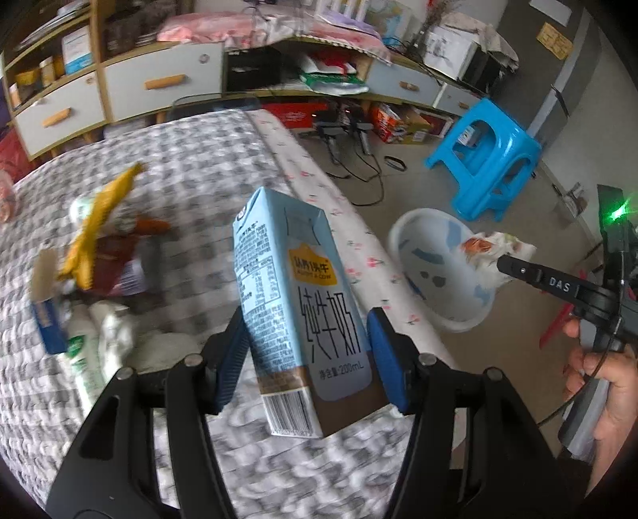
Question: the camera and point 406,158 less than 200 centimetres apart?
Answer: Yes

Question: Find the depth of point 103,324. Spell it out.
Answer: Twelve centimetres

Question: I need to know: is point 324,94 nearer the camera than point 133,266 is?
Answer: No

Question: point 218,94 further than 130 centimetres from cam
Answer: No

Question: Can you tell how far point 324,204 is from the camera? Spell it out.
Answer: Thirty centimetres

